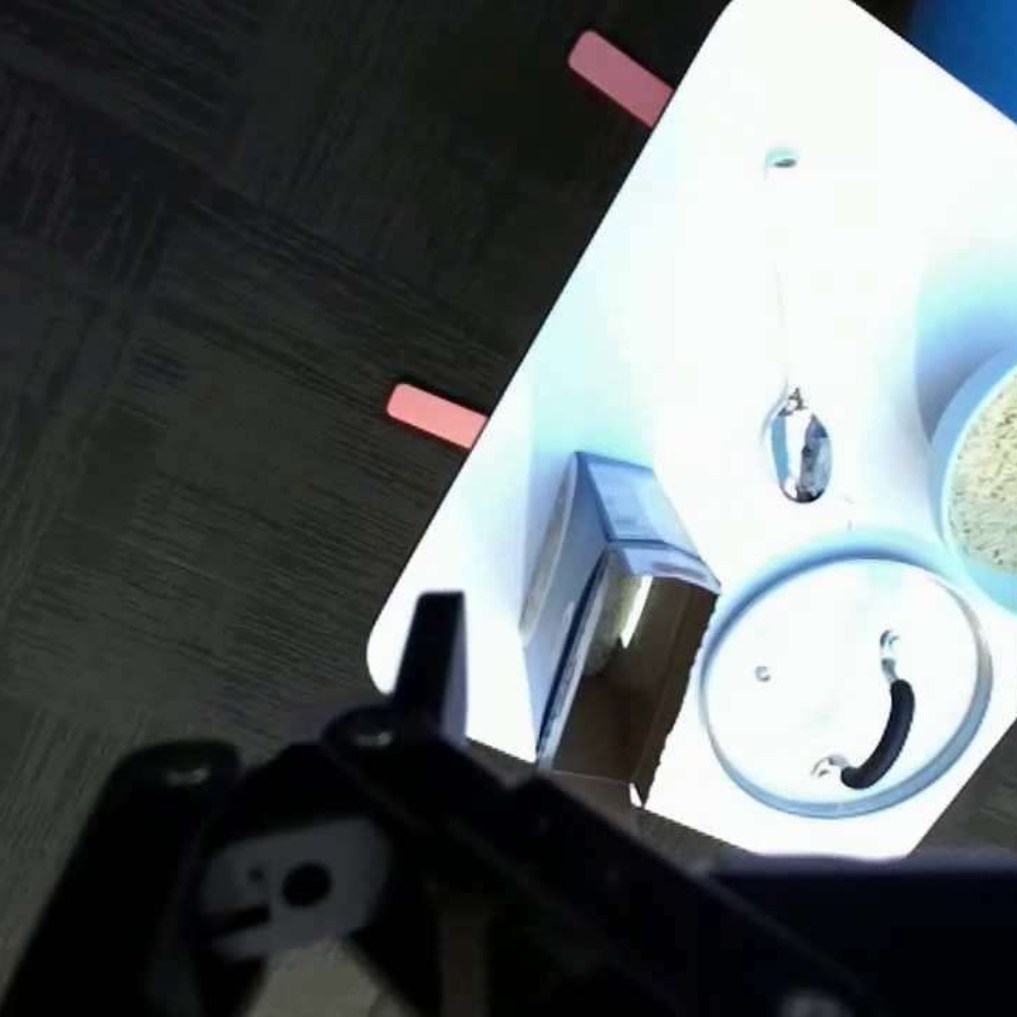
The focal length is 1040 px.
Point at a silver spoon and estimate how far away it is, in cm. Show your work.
Pixel: (800, 449)
Edges: (766, 162), (804, 501)
Apparent size = √((804 − 766)² + (501 − 162)²) = 341 px
Real size ≈ 17.0 cm
Distance = focal length × real size ÷ apparent size = 1040 × 17.0 ÷ 341 = 51.8 cm
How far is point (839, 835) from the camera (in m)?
0.619
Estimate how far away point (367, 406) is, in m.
1.147
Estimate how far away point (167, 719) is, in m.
1.254
